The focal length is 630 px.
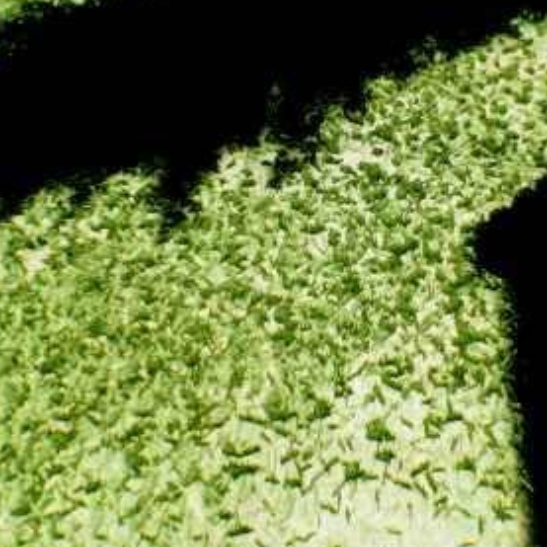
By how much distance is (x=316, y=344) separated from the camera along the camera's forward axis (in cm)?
357

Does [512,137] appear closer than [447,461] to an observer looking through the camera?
No

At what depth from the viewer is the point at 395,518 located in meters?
3.04

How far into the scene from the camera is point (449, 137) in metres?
4.44

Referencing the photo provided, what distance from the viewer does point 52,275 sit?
3980 mm

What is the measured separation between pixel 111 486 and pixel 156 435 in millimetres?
282

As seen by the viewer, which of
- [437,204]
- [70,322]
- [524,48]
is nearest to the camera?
[70,322]

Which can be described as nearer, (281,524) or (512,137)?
(281,524)

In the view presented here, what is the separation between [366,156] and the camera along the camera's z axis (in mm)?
4444

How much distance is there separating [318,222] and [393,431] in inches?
55.5

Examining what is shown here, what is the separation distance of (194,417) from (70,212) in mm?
1697

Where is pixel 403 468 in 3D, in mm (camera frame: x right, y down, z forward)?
(645, 911, 3160)

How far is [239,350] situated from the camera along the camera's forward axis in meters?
3.58

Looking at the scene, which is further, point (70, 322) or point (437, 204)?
point (437, 204)

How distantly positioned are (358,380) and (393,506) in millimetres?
638

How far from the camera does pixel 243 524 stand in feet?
10.2

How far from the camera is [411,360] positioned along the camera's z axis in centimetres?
338

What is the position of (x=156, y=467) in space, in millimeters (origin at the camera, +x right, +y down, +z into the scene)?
(-521, 887, 3319)

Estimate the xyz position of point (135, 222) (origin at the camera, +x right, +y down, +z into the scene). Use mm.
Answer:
(-858, -357, 4216)

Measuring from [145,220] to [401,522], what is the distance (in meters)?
2.37

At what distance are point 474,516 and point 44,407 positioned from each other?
7.10 feet

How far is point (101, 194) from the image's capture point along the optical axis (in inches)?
174

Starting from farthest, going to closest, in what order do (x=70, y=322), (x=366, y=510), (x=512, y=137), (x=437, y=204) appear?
(x=512, y=137) > (x=437, y=204) > (x=70, y=322) > (x=366, y=510)
